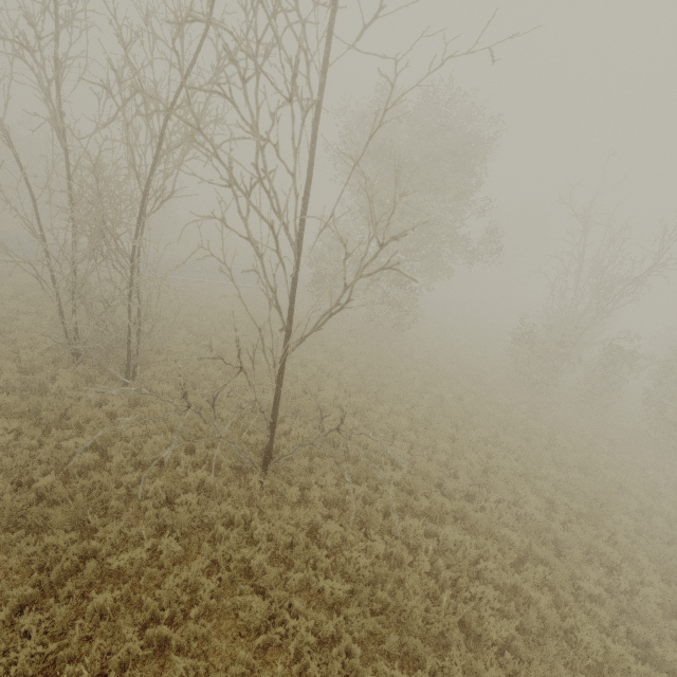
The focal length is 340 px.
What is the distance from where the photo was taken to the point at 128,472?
8.26 m

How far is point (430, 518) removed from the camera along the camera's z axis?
9164 millimetres

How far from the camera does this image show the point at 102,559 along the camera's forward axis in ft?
20.9

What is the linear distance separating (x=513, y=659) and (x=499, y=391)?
12.7 m

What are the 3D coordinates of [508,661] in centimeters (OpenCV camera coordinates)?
(315, 600, 629)

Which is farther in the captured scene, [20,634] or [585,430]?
[585,430]

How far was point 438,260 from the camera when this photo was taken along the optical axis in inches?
771

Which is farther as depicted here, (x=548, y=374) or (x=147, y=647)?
(x=548, y=374)

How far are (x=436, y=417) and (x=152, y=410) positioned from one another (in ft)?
32.7

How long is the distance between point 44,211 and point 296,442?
1204 inches

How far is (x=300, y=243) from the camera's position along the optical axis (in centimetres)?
714

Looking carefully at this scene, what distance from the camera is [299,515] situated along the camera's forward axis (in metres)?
7.82

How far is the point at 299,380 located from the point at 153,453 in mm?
6179

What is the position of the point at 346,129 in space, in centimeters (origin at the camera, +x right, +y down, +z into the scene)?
(42, -1098, 1780)

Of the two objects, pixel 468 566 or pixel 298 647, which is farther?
pixel 468 566

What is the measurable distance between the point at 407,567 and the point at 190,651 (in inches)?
172

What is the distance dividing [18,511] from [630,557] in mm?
14635

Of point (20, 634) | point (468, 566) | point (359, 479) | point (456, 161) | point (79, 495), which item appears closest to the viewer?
point (20, 634)

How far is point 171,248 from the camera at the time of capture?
101 feet

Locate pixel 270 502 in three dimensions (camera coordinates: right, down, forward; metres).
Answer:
(-1.67, 4.04, 8.30)

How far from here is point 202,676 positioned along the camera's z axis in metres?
5.17

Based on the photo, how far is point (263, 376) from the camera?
45.3ft

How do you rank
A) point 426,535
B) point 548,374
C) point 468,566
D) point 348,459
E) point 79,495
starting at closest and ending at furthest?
point 79,495 → point 468,566 → point 426,535 → point 348,459 → point 548,374
